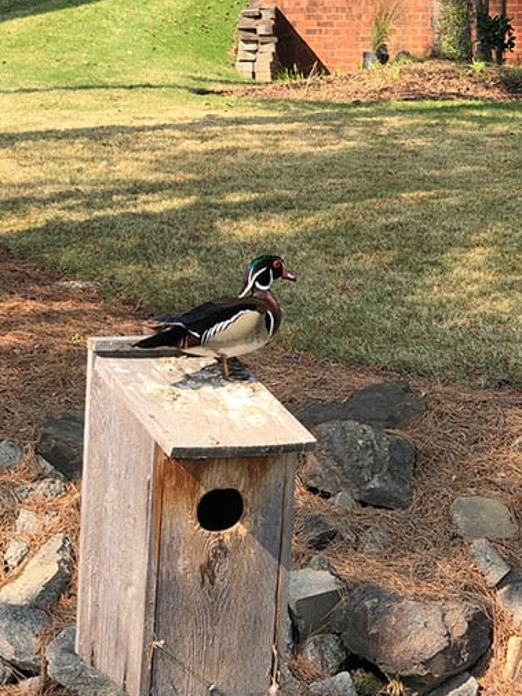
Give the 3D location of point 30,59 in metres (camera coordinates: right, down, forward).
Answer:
(-3.57, -4.46, 19.52)

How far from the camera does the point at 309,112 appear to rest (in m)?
13.8

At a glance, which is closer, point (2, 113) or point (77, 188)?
point (77, 188)

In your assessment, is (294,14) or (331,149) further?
(294,14)

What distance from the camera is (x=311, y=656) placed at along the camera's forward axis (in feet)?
13.4

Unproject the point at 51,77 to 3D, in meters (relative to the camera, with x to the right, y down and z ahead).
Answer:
(-2.96, -3.81, 17.78)

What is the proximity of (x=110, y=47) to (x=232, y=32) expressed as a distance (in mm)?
2638

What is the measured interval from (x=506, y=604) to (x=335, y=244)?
4.00 metres

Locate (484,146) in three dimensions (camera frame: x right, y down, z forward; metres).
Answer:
(1.97, -1.78, 11.29)

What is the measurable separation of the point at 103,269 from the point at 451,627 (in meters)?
3.87

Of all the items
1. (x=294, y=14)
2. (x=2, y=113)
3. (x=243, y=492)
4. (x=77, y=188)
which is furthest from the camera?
(x=294, y=14)

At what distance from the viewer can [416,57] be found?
1780 centimetres

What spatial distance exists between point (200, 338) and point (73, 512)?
2.01 m

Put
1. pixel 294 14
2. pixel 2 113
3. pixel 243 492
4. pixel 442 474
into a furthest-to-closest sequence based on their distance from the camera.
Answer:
pixel 294 14 > pixel 2 113 > pixel 442 474 > pixel 243 492

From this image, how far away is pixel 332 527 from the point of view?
4497 mm

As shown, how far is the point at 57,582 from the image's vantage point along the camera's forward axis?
13.9ft

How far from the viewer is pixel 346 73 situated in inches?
684

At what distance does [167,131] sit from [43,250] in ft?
15.2

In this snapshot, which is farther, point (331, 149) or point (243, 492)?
point (331, 149)

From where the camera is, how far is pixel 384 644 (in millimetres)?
4044

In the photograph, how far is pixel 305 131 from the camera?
12350 millimetres

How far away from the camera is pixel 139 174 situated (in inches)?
399

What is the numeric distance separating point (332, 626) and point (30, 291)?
323 centimetres
